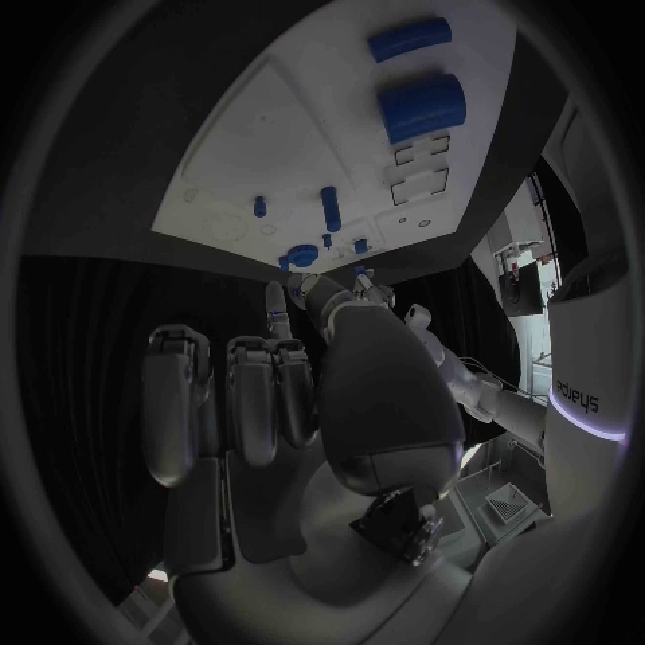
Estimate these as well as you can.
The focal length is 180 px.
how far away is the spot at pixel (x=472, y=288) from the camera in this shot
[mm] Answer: 1129 mm or so.
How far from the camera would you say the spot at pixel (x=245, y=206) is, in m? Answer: Estimated at 0.170 m.
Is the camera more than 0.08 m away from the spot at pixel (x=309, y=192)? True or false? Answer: true
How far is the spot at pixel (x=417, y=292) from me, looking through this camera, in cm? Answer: I'd estimate 114.3 cm.
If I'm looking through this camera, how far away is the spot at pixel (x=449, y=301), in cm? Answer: The depth is 117.6 cm.
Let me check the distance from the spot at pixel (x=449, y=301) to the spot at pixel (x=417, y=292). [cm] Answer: About 32.8 cm, straight-line.
